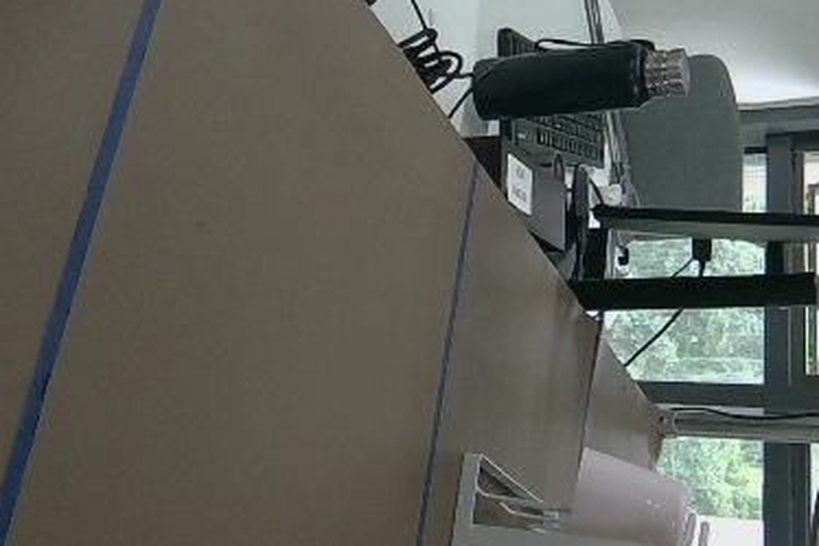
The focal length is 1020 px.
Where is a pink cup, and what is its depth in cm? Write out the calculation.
Pixel: (627, 503)
Opposite edges: (577, 490), (688, 513)
Apparent size = √((688 - 577)² + (513 - 490)²) = 113 px
Actual size ≈ 8.5 cm
Distance from the camera = focal length × actual size / apparent size = 1020 × 8.5 / 113 = 76.7 cm
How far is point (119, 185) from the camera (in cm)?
44.9
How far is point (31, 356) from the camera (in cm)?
40.0
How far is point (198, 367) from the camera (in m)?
0.498
